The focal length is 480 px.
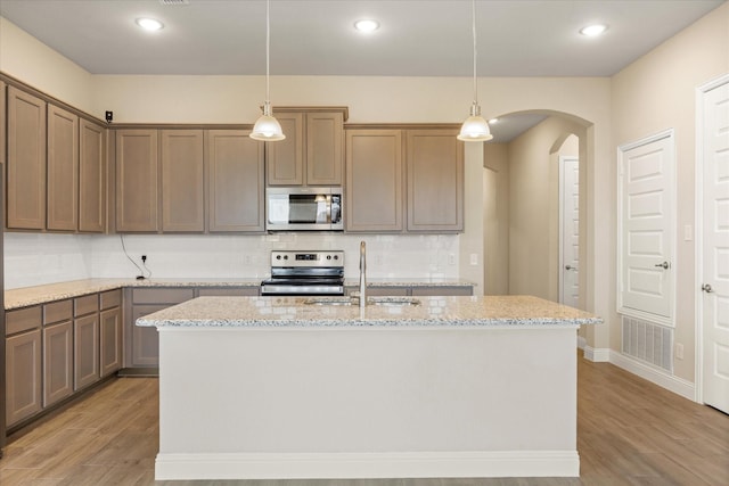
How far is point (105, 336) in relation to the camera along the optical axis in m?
4.05

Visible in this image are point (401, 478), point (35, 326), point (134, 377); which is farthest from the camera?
point (134, 377)

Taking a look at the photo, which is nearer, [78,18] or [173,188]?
[78,18]

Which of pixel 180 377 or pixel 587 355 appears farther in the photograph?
pixel 587 355

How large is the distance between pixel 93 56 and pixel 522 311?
4.25 m

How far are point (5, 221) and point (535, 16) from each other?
399 cm

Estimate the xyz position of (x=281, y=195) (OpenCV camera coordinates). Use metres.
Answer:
(-0.77, -0.45, 4.47)

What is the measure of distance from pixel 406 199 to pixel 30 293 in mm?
3122

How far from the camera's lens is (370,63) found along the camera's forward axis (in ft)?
14.8

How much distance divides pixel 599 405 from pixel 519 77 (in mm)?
3207

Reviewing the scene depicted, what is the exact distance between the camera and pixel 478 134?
2791 mm

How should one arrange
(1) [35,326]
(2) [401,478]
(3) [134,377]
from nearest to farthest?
1. (2) [401,478]
2. (1) [35,326]
3. (3) [134,377]

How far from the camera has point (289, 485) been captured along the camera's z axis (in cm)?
239

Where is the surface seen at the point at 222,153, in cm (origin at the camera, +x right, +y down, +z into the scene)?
(-134, -85, 452)

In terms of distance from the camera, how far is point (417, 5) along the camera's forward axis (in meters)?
3.38

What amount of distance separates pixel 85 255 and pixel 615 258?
5246 mm

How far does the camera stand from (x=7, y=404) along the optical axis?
9.68 feet

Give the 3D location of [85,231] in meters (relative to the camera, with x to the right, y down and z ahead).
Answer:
(-2.44, -0.10, 4.21)

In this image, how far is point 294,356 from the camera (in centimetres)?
249

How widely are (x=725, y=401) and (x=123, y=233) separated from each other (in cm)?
521

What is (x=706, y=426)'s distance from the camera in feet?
10.4

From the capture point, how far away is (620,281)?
4.65m
